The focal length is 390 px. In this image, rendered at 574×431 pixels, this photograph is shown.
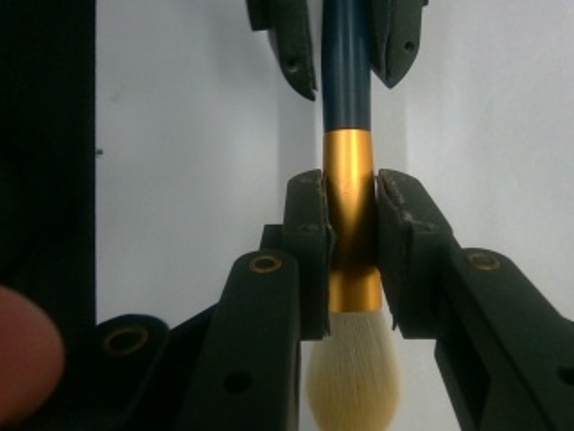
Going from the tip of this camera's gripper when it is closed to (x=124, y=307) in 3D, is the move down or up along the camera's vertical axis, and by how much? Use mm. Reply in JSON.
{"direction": "down", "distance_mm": 25}

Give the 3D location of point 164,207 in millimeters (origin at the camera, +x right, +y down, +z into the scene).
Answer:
(-42, -3, 139)

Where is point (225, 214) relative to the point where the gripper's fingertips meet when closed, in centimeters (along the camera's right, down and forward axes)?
(-4.0, -0.7, 2.7)

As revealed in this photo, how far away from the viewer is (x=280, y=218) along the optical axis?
13.8cm

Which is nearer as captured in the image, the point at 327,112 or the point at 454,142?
the point at 327,112

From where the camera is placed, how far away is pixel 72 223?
139 millimetres

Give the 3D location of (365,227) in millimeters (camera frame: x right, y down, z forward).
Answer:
(18, 3, 88)

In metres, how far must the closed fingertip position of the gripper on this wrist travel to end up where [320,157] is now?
0.040

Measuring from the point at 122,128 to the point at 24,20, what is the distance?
5.2 cm

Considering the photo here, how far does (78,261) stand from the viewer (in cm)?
13.8

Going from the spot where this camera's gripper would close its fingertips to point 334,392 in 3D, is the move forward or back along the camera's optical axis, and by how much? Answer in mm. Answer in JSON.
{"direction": "back", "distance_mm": 24}

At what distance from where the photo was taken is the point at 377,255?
8.8cm

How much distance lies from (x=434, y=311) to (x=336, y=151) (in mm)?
40

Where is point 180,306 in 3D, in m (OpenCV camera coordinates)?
(-0.036, 0.031, 0.136)

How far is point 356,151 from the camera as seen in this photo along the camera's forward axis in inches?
3.43

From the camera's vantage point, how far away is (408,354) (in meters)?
0.134

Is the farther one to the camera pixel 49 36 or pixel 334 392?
pixel 49 36

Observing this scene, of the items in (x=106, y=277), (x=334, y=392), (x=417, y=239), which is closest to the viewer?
(x=417, y=239)

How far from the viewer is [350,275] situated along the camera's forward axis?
0.283 ft

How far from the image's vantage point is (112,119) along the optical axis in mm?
141

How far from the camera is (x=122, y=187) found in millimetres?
139

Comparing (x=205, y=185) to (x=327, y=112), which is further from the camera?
(x=205, y=185)

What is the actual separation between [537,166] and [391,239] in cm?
10.0

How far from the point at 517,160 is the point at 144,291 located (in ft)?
0.468

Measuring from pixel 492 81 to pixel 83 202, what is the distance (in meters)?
0.154

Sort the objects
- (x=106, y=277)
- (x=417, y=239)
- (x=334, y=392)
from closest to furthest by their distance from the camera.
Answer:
1. (x=417, y=239)
2. (x=334, y=392)
3. (x=106, y=277)

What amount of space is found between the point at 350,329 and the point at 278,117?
8.3 centimetres
